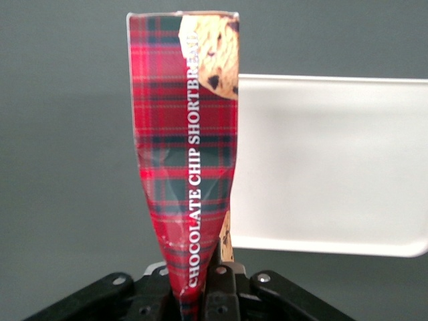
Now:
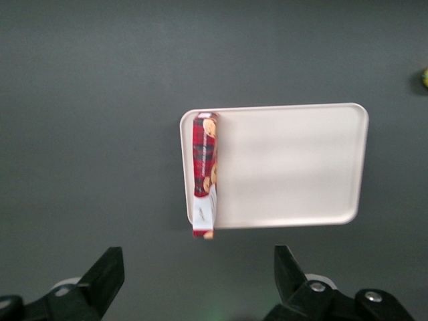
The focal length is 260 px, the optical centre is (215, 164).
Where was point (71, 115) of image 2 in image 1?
[36, 66]
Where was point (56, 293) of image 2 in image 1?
on the gripper
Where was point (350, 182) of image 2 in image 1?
[412, 188]
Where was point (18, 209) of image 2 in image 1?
out of view
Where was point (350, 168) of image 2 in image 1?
[416, 170]
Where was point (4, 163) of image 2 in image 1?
out of view
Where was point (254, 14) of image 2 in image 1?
out of view
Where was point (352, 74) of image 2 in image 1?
out of view
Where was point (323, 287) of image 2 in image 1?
on the gripper
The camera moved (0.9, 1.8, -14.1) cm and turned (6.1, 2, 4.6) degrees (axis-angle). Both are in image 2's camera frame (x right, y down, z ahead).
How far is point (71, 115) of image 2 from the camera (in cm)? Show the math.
Same point in image 1: (36, 66)
Lens distortion: small
Without the rotation = (36, 66) rotated by (-6.1, -2, -4.6) degrees = (22, 109)
Parallax in x = 22 − 71 = -49 px
Pixels from centre = 22 − 215 = -193 px
Depth = (focal length × move right − pixels from centre × move ahead) ÷ parallax = (260 × 0.9 − (-193) × (-14.1)) ÷ (-49) = (234 − 2721.3) ÷ (-49) = -2487.3 ÷ (-49) = 50.8 cm
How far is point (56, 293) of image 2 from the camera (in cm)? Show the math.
Same point in image 1: it moves with the camera, so can't triangulate
Estimated depth ≈ 10.2 cm
